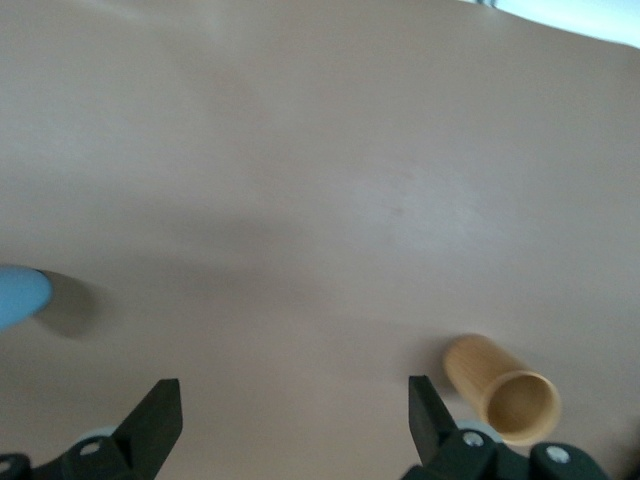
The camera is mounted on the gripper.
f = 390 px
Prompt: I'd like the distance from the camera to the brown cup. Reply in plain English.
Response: The depth at the brown cup is 18.2 inches.

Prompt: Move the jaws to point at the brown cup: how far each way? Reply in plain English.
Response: Before approaching the brown cup, the arm must first move 9.5 inches right and 6.4 inches down.

